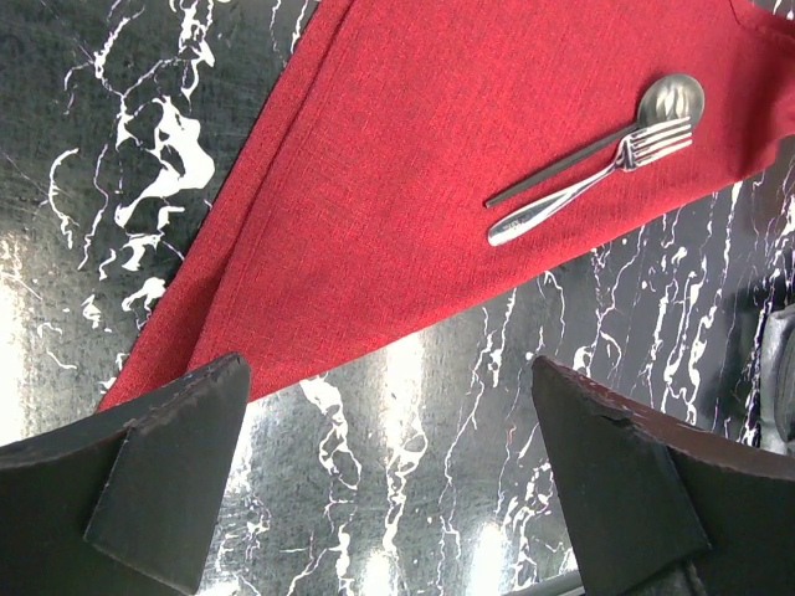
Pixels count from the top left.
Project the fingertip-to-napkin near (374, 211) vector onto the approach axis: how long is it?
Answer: 5.0in
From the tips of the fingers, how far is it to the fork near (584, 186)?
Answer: 9.6in
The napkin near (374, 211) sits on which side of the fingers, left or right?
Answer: Left
